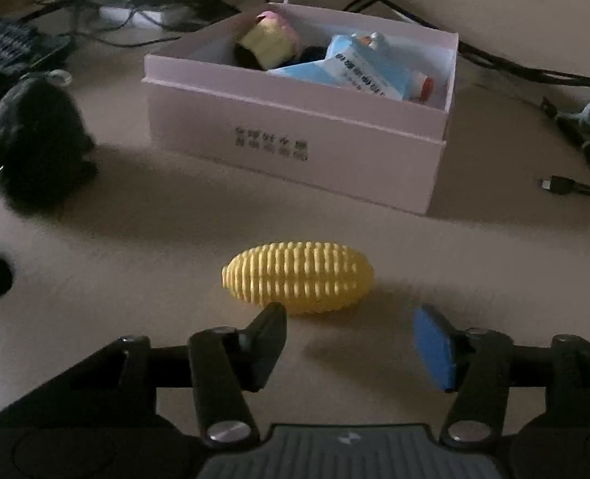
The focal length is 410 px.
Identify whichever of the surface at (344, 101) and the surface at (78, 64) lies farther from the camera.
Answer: The surface at (78, 64).
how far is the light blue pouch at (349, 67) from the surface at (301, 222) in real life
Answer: 11.3 centimeters.
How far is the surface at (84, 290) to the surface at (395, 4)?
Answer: 37.9 centimeters.
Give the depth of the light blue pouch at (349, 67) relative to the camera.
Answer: 25.6 centimeters.
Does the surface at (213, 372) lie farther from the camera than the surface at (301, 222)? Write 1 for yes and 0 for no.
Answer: 0
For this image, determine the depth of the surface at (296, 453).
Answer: 5.3 centimeters.
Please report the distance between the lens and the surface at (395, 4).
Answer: 35.9 centimeters.
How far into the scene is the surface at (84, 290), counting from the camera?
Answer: 18.7 centimeters.
